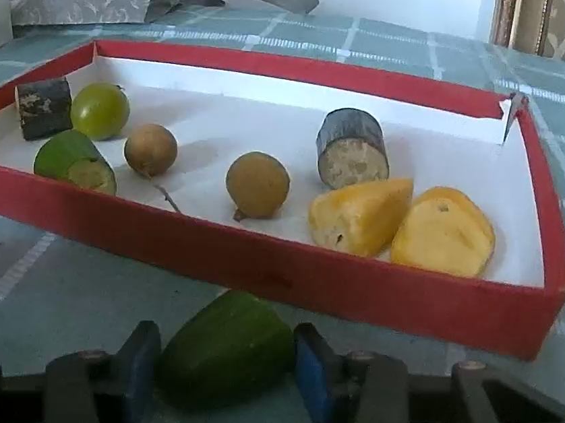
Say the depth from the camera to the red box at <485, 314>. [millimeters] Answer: 156 millimeters.
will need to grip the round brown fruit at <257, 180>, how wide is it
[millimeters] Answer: 29 millimeters.
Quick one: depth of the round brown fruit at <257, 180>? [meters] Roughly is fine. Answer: 0.23 meters.
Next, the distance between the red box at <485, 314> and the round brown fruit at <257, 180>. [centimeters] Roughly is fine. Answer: 11 centimeters.
